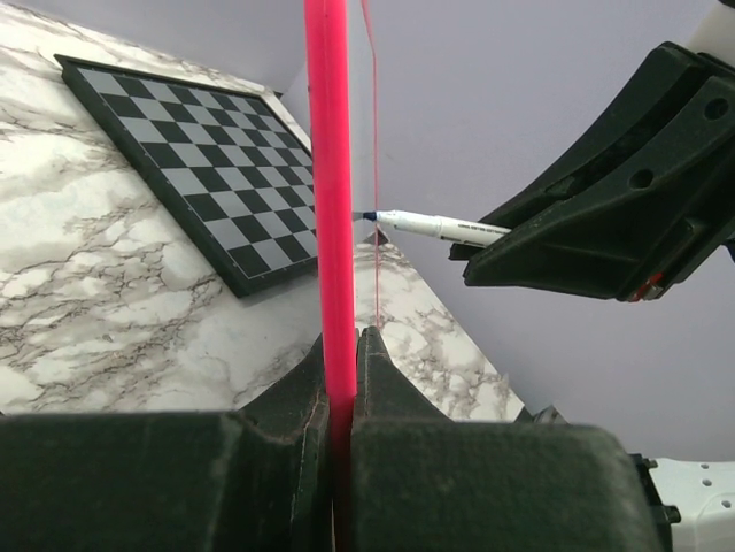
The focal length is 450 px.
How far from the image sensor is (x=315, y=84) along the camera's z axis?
62mm

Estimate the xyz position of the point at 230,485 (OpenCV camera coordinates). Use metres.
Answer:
(-0.012, 0.018, 0.038)

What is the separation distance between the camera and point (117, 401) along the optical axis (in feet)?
0.94

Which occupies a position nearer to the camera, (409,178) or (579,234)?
(579,234)

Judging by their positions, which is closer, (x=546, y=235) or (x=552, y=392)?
(x=546, y=235)

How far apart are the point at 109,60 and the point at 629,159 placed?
0.59 m

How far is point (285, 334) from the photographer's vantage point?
1.411 feet

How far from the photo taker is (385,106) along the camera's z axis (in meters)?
0.77

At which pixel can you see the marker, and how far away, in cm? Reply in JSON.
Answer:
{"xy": [442, 228], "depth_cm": 18.5}

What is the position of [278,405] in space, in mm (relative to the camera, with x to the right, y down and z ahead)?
(-17, 23, 83)

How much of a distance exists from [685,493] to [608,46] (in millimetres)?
544

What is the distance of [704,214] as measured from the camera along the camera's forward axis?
0.617 ft

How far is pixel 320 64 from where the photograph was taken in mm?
61

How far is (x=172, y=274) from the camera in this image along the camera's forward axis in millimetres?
386

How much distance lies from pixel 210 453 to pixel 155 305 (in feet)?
1.17

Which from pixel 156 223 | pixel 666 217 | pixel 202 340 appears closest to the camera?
pixel 666 217

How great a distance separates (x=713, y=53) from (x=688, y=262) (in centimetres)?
8.6

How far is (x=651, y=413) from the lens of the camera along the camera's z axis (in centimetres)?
63.1
